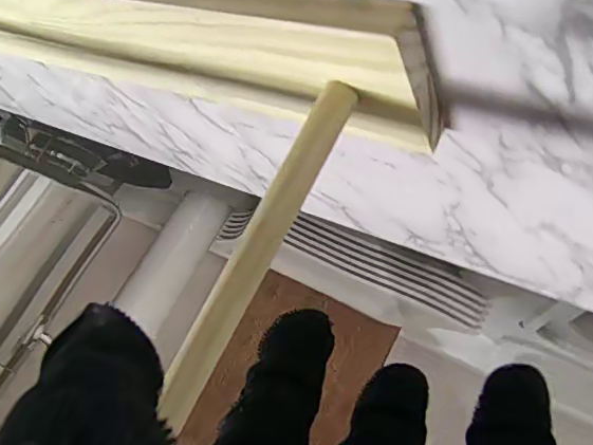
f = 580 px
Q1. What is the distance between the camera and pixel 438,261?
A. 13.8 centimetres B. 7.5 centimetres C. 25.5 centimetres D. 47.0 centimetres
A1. D

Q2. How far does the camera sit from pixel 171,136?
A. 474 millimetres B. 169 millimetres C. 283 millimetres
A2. A

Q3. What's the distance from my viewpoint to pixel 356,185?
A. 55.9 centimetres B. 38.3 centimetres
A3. B

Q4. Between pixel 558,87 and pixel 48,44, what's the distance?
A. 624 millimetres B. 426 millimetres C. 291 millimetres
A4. C

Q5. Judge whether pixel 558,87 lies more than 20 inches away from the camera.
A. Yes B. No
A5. B

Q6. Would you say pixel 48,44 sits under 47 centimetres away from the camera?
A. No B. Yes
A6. B

